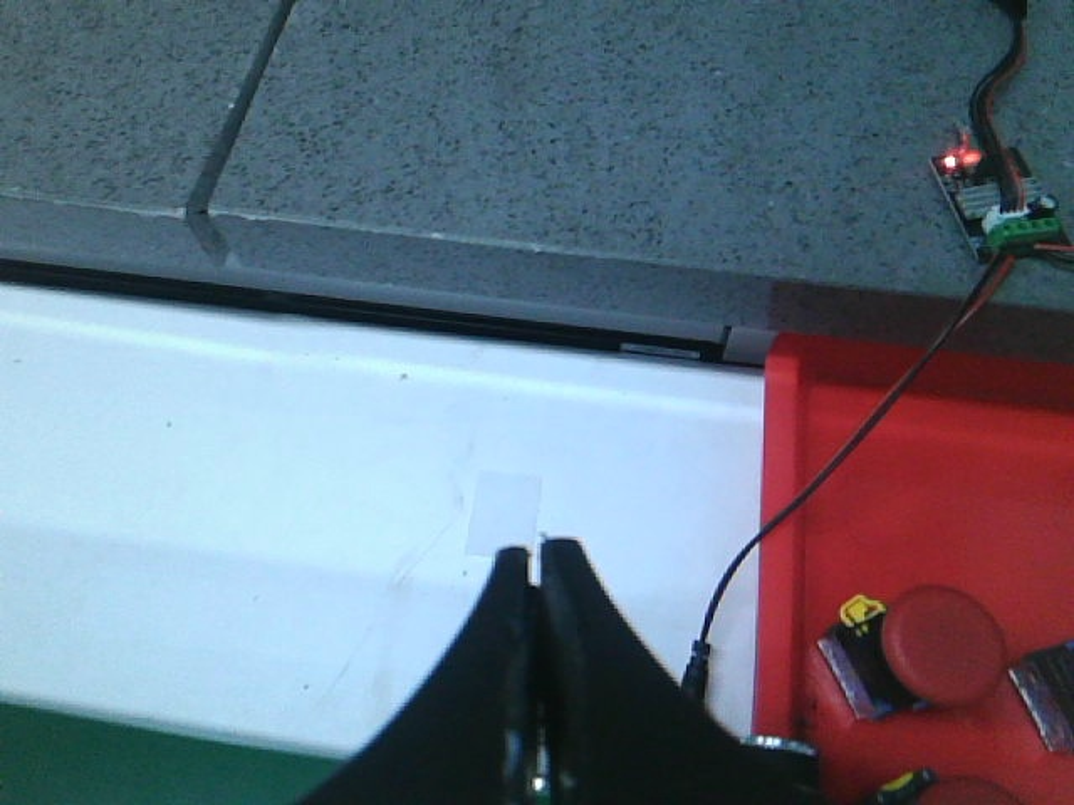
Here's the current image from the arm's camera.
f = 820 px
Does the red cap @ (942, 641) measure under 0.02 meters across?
No
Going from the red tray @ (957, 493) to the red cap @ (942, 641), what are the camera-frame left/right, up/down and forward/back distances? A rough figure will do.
Left: 0.05 meters / down: 0.03 meters / back: 0.10 meters
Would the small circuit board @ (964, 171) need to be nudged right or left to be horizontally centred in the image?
Left
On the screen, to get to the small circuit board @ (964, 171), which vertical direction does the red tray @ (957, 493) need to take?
Up
